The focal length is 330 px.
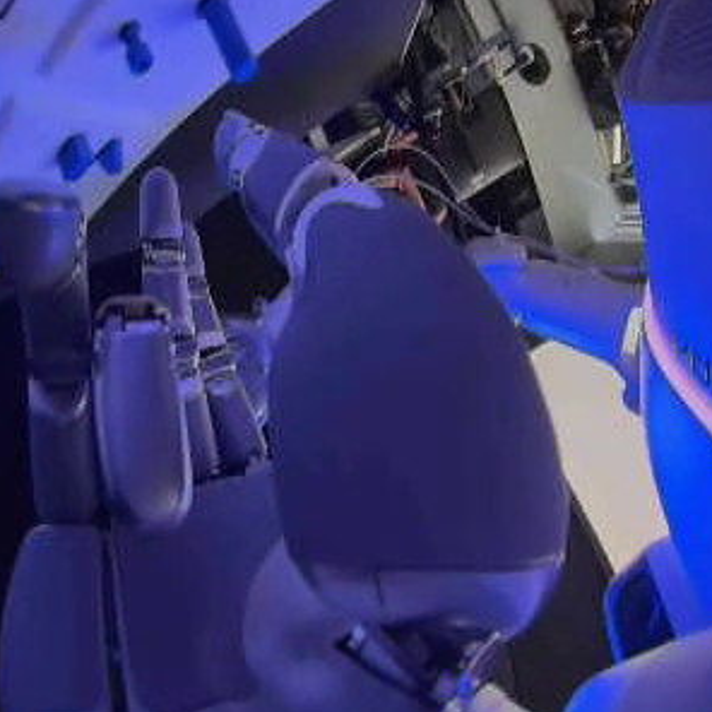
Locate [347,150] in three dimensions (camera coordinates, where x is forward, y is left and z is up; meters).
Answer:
(1.499, 0.016, 0.822)

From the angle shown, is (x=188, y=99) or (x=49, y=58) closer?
(x=49, y=58)

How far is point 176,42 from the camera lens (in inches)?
5.06

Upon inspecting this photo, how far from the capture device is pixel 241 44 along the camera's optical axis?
0.125 metres

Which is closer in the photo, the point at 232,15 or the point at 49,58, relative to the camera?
the point at 49,58

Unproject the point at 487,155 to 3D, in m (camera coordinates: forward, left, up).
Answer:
(1.338, -0.638, 0.699)

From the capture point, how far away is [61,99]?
0.318 ft

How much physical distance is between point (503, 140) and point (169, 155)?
1550mm

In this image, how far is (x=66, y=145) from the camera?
0.407ft

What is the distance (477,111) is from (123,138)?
5.091 feet

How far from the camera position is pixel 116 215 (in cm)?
31.0

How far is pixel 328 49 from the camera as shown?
0.288 meters

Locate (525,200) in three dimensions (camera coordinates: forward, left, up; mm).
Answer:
(2573, -1539, 1002)

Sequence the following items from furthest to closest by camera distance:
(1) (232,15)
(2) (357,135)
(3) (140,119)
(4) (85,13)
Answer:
(2) (357,135) → (3) (140,119) → (1) (232,15) → (4) (85,13)

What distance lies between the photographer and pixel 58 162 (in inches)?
5.08

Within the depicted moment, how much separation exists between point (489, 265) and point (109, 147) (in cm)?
49.4

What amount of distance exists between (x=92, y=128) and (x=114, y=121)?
1.8 centimetres

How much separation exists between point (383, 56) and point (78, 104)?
1.479 feet

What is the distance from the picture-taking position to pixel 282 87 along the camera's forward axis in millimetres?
310

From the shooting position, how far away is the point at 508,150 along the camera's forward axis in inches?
53.77

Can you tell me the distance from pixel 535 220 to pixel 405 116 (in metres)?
2.602

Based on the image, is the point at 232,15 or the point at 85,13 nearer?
the point at 85,13

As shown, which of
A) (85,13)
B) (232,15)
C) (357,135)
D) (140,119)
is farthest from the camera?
(357,135)
